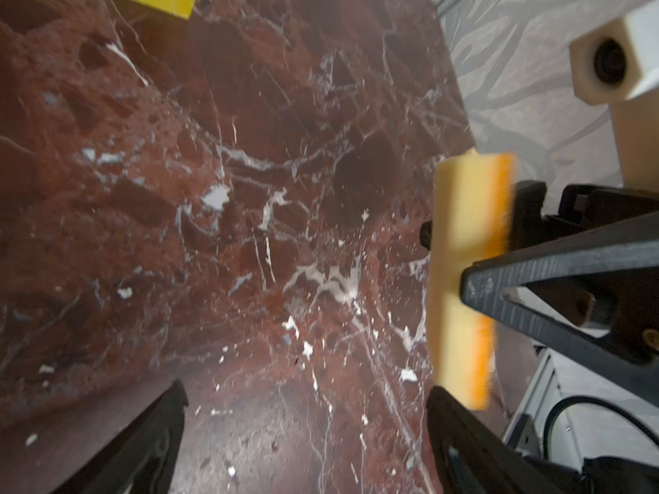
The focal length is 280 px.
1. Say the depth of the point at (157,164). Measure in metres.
About 0.163m.
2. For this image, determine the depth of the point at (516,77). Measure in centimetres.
About 58.8cm.
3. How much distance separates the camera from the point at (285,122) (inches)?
About 9.5in.
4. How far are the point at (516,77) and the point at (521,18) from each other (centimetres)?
About 9.7cm.
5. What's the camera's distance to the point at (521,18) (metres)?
About 0.568m.
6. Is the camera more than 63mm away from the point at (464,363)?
Yes.
